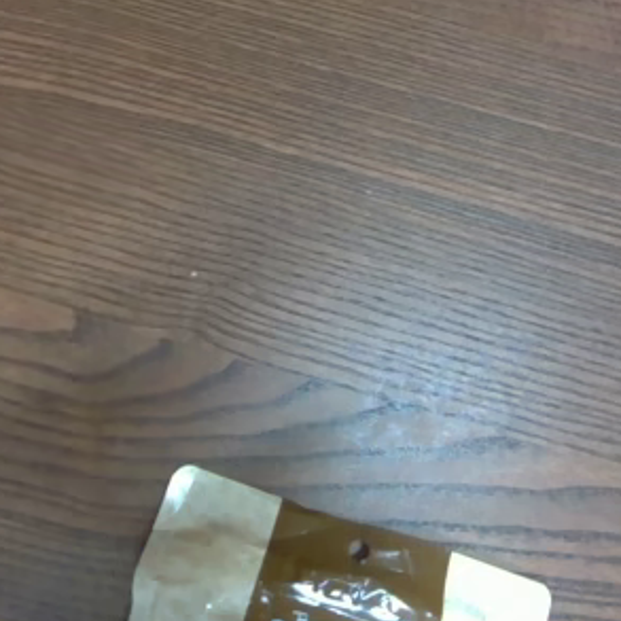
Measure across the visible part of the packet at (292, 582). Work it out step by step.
Physical size ≈ 15.4 cm
Endpoints: (134, 582), (533, 582)
Size in pixels = 533 - 134 = 399 px
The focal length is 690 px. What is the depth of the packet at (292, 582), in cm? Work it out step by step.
Distance from the camera = focal length * physical size / size in pixels = 690 * 15.4 / 399 = 26.6 cm
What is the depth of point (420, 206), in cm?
29.3
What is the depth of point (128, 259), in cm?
28.4
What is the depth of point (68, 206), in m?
0.29
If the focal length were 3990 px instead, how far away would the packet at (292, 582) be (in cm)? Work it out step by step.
Distance from the camera = focal length * physical size / size in pixels = 3990 * 15.4 / 399 = 154.0 cm
